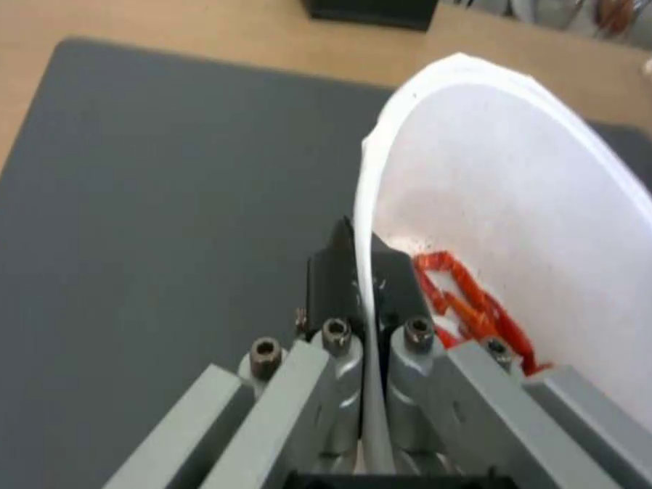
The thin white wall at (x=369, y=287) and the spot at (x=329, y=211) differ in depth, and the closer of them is the thin white wall at (x=369, y=287).
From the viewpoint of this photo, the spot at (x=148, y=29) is 40.1cm away.
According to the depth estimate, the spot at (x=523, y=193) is 21.1cm from the camera.
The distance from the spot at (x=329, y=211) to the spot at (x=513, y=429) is 25.5cm.
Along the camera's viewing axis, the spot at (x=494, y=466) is 7.2cm out.
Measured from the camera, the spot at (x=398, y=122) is 15.5cm away.
